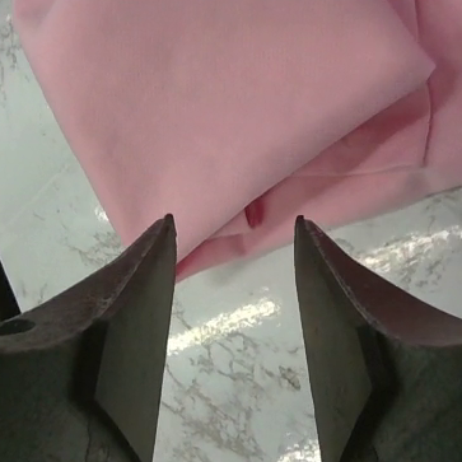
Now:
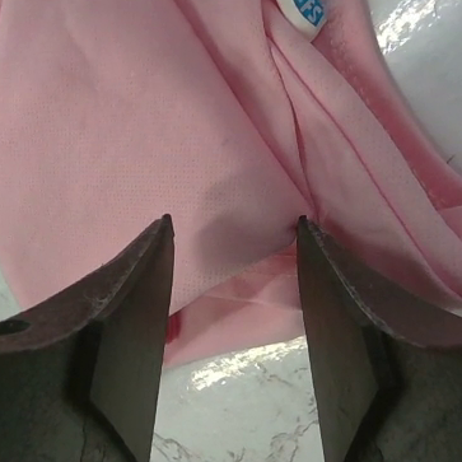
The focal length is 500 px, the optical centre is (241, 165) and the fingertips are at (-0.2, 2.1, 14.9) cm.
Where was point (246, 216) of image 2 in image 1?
[366, 77]
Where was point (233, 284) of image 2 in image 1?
[330, 160]
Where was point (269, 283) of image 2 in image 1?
[376, 150]
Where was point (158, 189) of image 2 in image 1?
[275, 49]
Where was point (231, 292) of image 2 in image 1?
[328, 168]
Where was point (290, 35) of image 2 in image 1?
out of view
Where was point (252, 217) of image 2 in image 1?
[371, 80]
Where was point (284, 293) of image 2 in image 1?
[398, 156]
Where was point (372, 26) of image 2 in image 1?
out of view
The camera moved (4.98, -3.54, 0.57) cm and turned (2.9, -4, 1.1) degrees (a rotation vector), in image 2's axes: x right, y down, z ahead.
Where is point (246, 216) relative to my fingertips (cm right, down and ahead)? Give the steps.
In image 1: (366, 77)
Lens distortion: small
With the camera's turn undone = (366, 77) rotated by (-2.9, 4, -1.1) degrees = (401, 99)
Parallax in x = 401 - 246 = 155 px
Pixels from centre = 401 - 241 = 160 px
Depth = (focal length · move right - pixels from centre · move ahead) / parallax = (500 · 4.98 - 160 · 0.57) / 155 = (2490 - 91.2) / 155 = 2398.8 / 155 = 15.5 cm
Right of the camera = (x - centre x) · depth / focal length = (246 - 241) · 15.5 / 500 = 0.2 cm
Down from the camera = (y - centre y) · depth / focal length = (216 - 165) · 15.5 / 500 = 1.6 cm
From the fingertips = (right, down, depth) - fingertips = (0.2, 1.6, 15.5) - (-0.2, 2.1, 14.9) = (0.4, -0.5, 0.6) cm
If I closed now, would that point be between the fingertips? maybe
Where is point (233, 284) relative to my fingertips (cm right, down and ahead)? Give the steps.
In image 1: (330, 160)
Lens distortion: small
With the camera's turn undone = (330, 160) rotated by (-2.9, 4, -1.1) degrees = (367, 183)
Parallax in x = 367 - 233 = 134 px
Pixels from centre = 367 - 241 = 126 px
Depth = (focal length · move right - pixels from centre · move ahead) / parallax = (500 · 4.98 - 126 · 0.57) / 134 = (2490 - 71.82) / 134 = 2418.18 / 134 = 18.0 cm
Right of the camera = (x - centre x) · depth / focal length = (233 - 241) · 18.0 / 500 = -0.3 cm
Down from the camera = (y - centre y) · depth / focal length = (284 - 165) · 18.0 / 500 = 4.3 cm
From the fingertips = (right, down, depth) - fingertips = (-0.3, 4.3, 18.0) - (-0.2, 2.1, 14.9) = (-0.1, 2.2, 3.1) cm
If I closed now, would that point be between the fingertips? no
